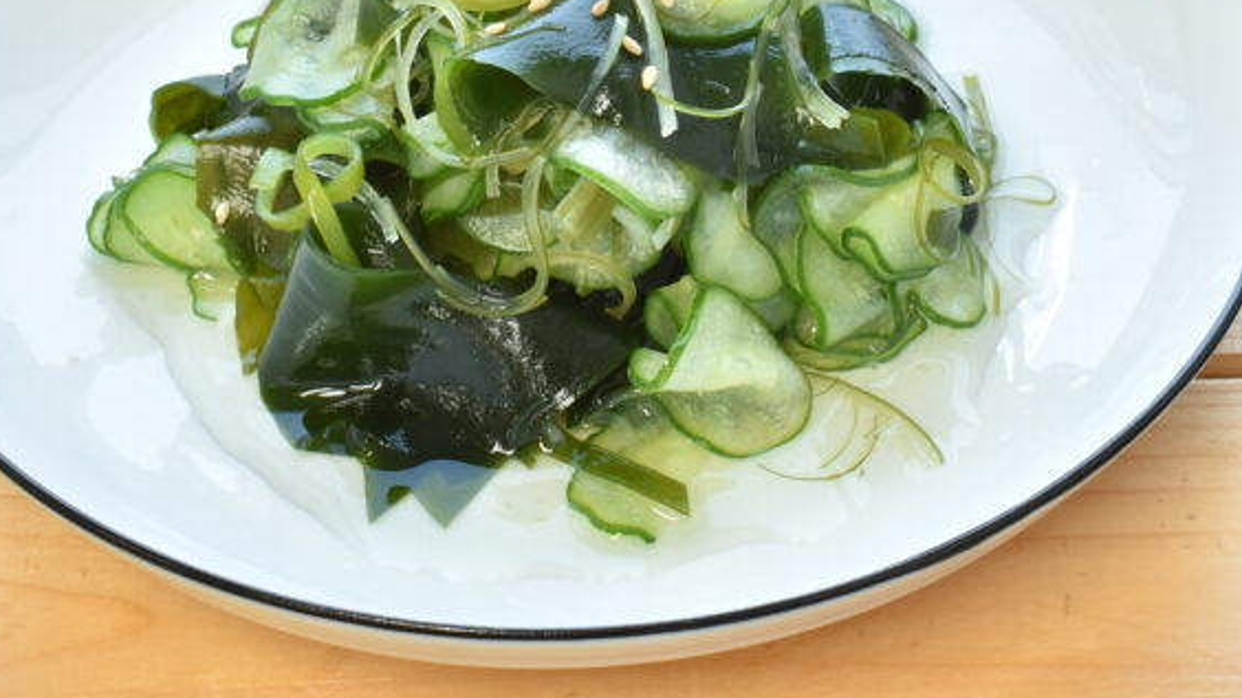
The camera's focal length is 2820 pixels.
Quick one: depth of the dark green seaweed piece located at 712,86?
Roughly 20.0 inches from the viewpoint.

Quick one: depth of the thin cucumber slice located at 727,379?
Roughly 19.3 inches from the viewpoint.

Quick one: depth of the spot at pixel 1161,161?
Roughly 21.4 inches from the viewpoint.

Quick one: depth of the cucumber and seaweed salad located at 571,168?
Roughly 19.7 inches from the viewpoint.

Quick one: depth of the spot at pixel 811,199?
Roughly 19.8 inches from the viewpoint.

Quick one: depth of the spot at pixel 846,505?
Roughly 19.5 inches from the viewpoint.

